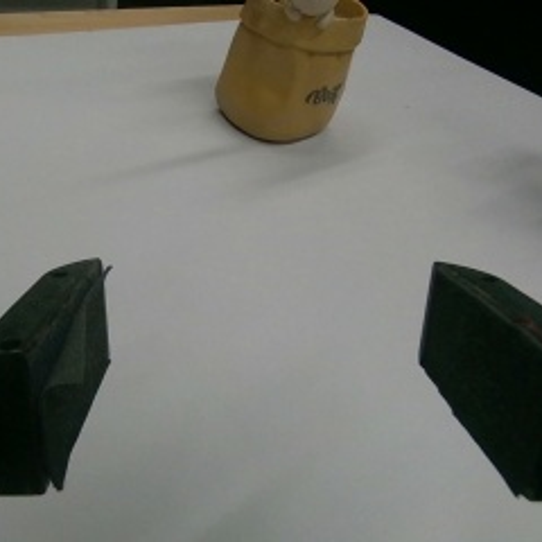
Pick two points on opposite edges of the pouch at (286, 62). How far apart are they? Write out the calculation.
True span ≈ 7.3 cm
Edges: (232, 44), (343, 82)
Span in pixels = √((343 - 232)² + (82 - 44)²) = 117 px
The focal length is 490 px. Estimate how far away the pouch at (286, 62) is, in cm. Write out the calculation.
Depth = focal length · true span / span in pixels = 490 · 7.3 / 117 = 30.6 cm
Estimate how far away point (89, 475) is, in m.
0.15
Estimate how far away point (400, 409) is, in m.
0.19
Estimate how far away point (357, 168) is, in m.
0.32
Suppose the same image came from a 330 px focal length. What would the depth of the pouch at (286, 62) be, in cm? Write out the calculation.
Depth = focal length · true span / span in pixels = 330 · 7.3 / 117 = 20.6 cm
